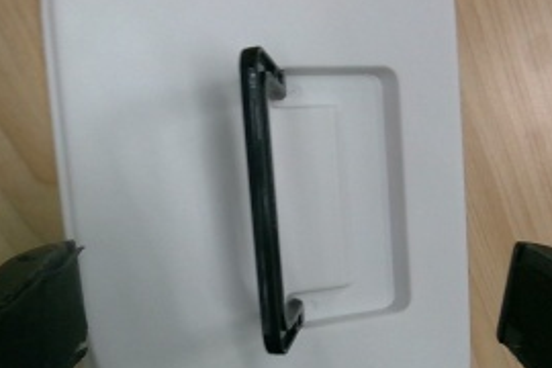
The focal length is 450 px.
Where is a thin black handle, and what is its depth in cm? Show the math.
Position in the image: (262, 78)
Edge pixels: (259, 47), (285, 352)
Span in pixels = sqrt((285 - 259)^2 + (352 - 47)^2) = 306 px
Physical span: about 10.4 cm
Distance = focal length * physical span / span in pixels = 450 * 10.4 / 306 = 15.3 cm
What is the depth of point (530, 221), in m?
0.248
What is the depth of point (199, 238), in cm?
18.0
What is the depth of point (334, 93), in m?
0.194
